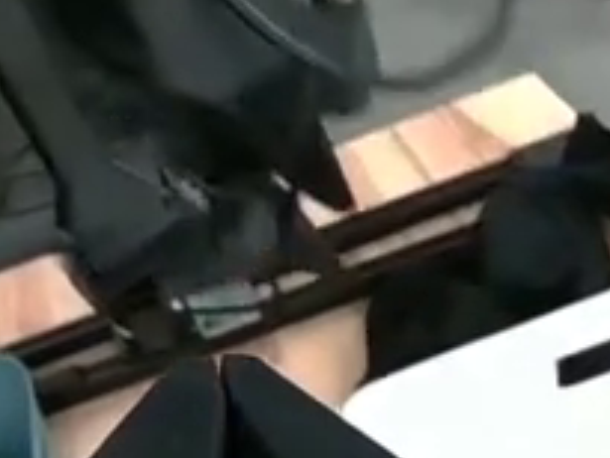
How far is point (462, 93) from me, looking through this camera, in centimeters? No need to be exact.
Roughly 225 centimeters.
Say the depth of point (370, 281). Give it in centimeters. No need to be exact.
Roughly 78 centimeters.
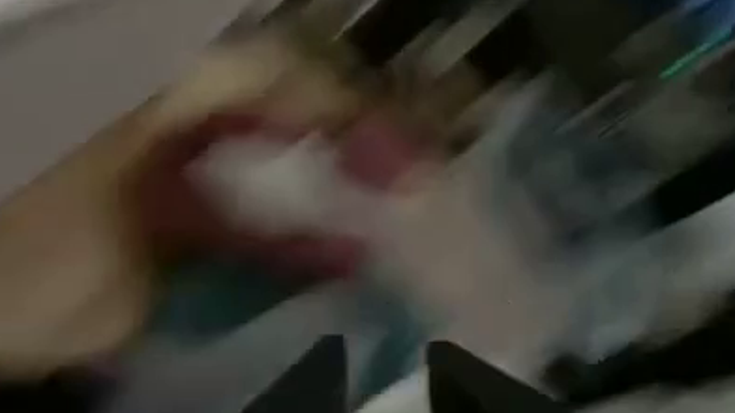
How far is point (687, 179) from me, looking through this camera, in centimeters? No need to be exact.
Roughly 67 centimeters.
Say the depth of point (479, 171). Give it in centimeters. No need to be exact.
Roughly 58 centimeters.
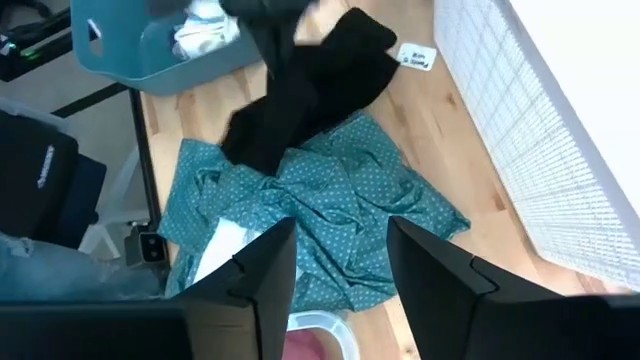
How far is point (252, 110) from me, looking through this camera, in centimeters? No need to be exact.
Roughly 49 centimeters.
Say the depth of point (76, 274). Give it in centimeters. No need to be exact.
Roughly 84 centimeters.
